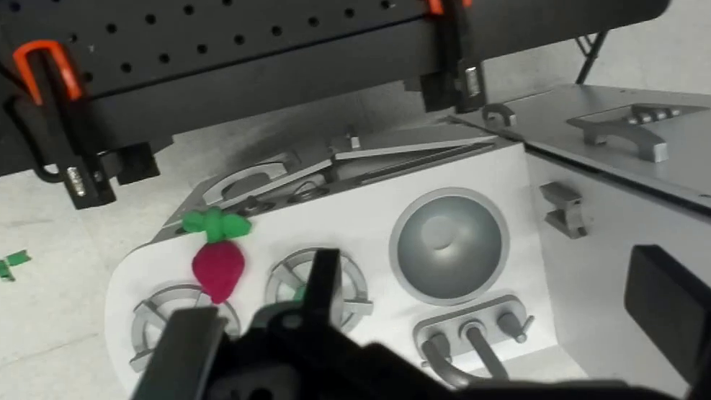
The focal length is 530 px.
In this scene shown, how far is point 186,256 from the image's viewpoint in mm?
665

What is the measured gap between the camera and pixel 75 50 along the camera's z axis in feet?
1.167

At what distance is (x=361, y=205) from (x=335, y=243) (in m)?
0.059

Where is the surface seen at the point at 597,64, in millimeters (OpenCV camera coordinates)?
(487, -273, 1039)

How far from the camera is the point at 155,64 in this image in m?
0.362

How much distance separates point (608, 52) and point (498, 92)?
240mm

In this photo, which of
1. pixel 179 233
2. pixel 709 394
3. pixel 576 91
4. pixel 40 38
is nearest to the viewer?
pixel 709 394

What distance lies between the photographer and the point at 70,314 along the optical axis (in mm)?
1125

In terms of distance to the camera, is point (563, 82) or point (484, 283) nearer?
point (484, 283)

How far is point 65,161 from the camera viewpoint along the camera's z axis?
1.145 feet

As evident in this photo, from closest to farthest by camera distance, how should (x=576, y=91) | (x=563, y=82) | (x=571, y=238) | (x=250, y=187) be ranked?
(x=571, y=238)
(x=250, y=187)
(x=576, y=91)
(x=563, y=82)

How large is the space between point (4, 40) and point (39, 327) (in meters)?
0.956

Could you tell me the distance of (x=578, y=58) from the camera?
101.9cm

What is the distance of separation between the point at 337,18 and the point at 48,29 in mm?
182

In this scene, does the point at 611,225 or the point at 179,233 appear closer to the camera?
the point at 611,225

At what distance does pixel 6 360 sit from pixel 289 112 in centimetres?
78.1

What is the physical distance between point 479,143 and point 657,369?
1.153 feet

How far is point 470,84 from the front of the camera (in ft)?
1.134

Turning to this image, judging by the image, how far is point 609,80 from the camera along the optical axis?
3.440 feet

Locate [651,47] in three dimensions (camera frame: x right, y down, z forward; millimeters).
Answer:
(600, -310, 1039)

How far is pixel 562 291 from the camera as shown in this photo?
65.0cm

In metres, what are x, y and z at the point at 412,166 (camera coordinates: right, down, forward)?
(0.074, -0.043, 0.678)

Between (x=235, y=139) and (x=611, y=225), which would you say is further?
(x=235, y=139)
